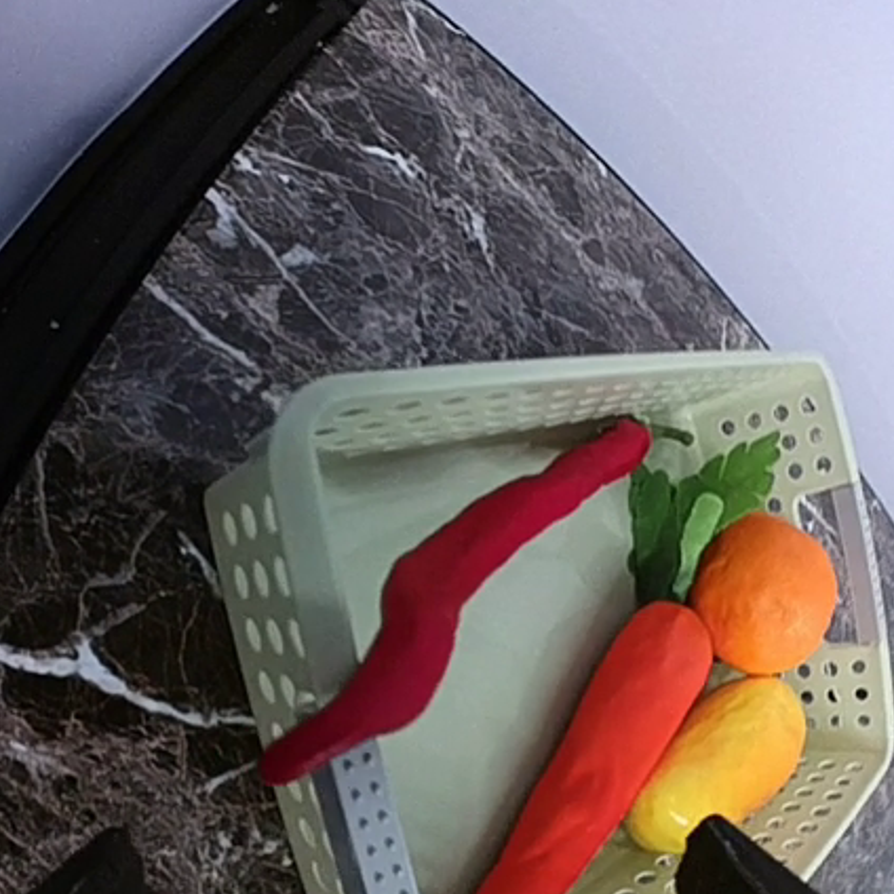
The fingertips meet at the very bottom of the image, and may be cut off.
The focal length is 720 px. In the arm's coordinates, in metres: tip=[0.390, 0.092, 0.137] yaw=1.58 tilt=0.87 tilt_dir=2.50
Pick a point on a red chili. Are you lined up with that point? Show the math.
Red chili: at (555, 492)
Going straight down, the gripper lands at: (165, 761)
Gap right in the image ≈ 0.115 m
Gap up in the image ≈ 0.084 m
Image right, in the arm's axes = (cos(yaw), sin(yaw)) = (cos(1.58), sin(1.58)) = (-0.009, 1.000)
Image up, in the arm's axes = (-sin(yaw), cos(yaw)) = (-1.000, -0.009)
Move = gap right · image right + gap up · image up = 0.115 · (-0.009, 1.000) + 0.084 · (-1.000, -0.009) = (-0.085, 0.114) m
New position = tip + move = (0.390, 0.092) + (-0.085, 0.114) = (0.305, 0.206) m
Length of the move = √((-0.085)² + 0.114²) = 0.142 m
Lined up (within 0.02 m)? 0.142 ≥ 0.02, so no
